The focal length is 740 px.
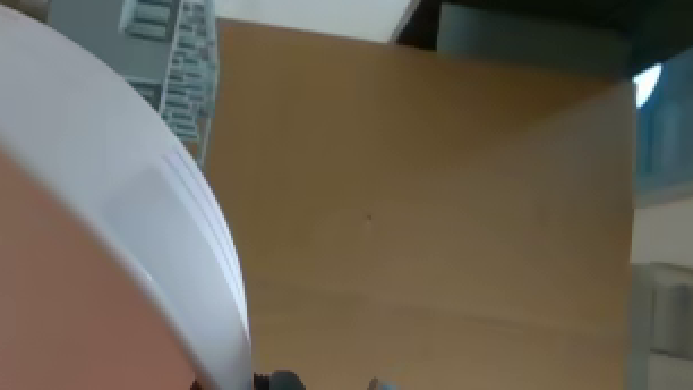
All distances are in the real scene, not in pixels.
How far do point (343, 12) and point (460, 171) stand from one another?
31.2 cm

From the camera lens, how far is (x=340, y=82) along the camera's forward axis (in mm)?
1185

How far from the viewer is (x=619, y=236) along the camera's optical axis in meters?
1.241

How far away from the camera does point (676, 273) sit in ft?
9.104

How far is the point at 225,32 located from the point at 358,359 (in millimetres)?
551

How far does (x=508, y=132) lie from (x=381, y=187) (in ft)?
0.742

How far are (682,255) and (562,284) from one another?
67.77 inches

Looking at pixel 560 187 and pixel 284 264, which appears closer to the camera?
pixel 284 264

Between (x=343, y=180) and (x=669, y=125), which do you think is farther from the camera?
(x=669, y=125)

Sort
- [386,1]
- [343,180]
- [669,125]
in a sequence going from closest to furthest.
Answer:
1. [386,1]
2. [343,180]
3. [669,125]

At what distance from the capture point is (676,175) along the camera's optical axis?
2679 mm

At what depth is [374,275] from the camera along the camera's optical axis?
1159mm

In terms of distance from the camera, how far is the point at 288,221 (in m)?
1.144

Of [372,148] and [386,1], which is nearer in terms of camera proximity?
[386,1]

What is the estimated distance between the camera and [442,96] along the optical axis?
47.68 inches

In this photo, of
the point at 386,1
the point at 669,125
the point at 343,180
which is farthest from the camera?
the point at 669,125

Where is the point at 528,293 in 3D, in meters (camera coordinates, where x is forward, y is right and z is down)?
(1.203, 0.275, 0.150)

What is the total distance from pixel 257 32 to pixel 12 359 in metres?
1.094

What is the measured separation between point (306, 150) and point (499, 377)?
1.479ft

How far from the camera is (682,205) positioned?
2696 mm

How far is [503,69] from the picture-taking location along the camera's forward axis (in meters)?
1.237

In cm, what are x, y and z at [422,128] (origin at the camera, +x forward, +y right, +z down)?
(119.9, 11.6, -10.8)

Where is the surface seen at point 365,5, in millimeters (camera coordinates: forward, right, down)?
(1095, 26, -282)
